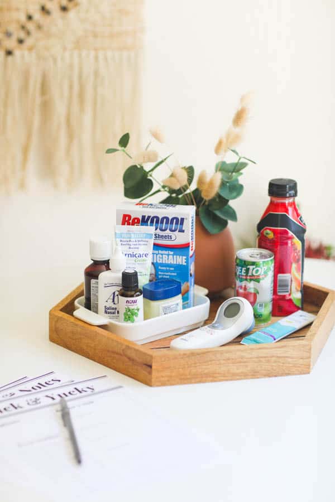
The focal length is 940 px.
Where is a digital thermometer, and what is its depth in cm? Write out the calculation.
Position in the image: (221, 327)
Endpoints: (171, 348), (252, 309)
Apparent span = sqrt((252 - 171)**2 + (348 - 309)**2) = 90 px
Real span ~ 11.3 cm
Distance = focal length * real span / apparent span = 940 * 11.3 / 90 = 118.0 cm
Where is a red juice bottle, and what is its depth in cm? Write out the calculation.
Position in the image: (285, 245)
Endpoints: (280, 178), (288, 314)
Apparent span = sqrt((288 - 280)**2 + (314 - 178)**2) = 136 px
Real span ~ 18.3 cm
Distance = focal length * real span / apparent span = 940 * 18.3 / 136 = 126.5 cm
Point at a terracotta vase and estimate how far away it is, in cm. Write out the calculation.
Position in the image: (214, 259)
Endpoints: (197, 216), (218, 292)
Apparent span = sqrt((218 - 197)**2 + (292 - 216)**2) = 79 px
Real span ~ 11.1 cm
Distance = focal length * real span / apparent span = 940 * 11.1 / 79 = 132.1 cm
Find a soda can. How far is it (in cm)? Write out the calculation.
Position in the image: (255, 281)
Endpoints: (250, 247), (262, 323)
Apparent span = sqrt((262 - 250)**2 + (323 - 247)**2) = 77 px
Real span ~ 10.1 cm
Distance = focal length * real span / apparent span = 940 * 10.1 / 77 = 123.3 cm
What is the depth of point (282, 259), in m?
1.26
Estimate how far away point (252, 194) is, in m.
1.65
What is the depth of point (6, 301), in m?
1.38
